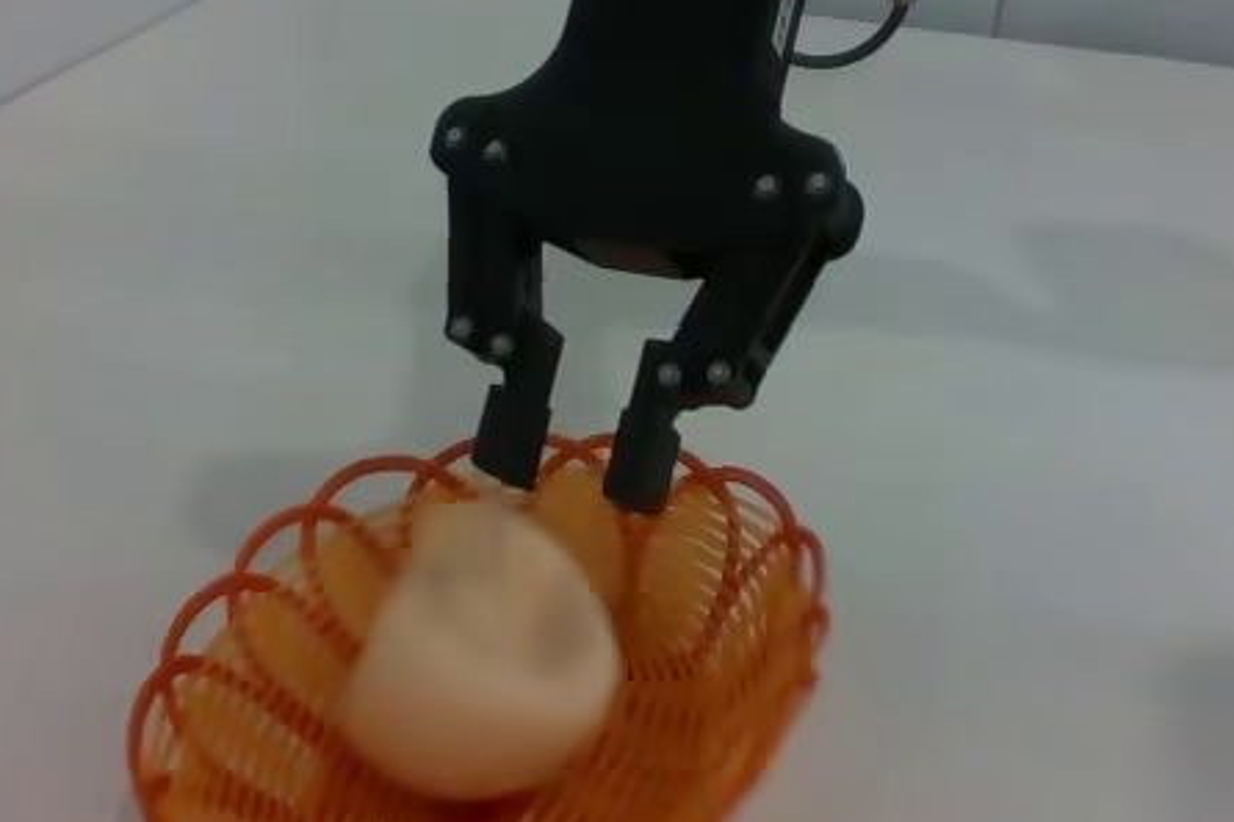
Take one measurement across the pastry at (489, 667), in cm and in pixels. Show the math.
Physical span ≈ 6.1 cm
Opposite edges: (436, 796), (546, 533)
Span in the image = √((546 - 436)² + (796 - 533)²) = 285 px
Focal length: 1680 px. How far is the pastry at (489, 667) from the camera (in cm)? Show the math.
Distance from the camera = focal length × physical span / span in the image = 1680 × 6.1 / 285 = 36.0 cm
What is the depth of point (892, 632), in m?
0.442
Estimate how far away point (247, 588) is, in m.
0.386
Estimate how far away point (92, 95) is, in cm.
75.6
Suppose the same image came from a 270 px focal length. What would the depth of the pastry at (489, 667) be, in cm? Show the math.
Distance from the camera = focal length × physical span / span in the image = 270 × 6.1 / 285 = 5.8 cm
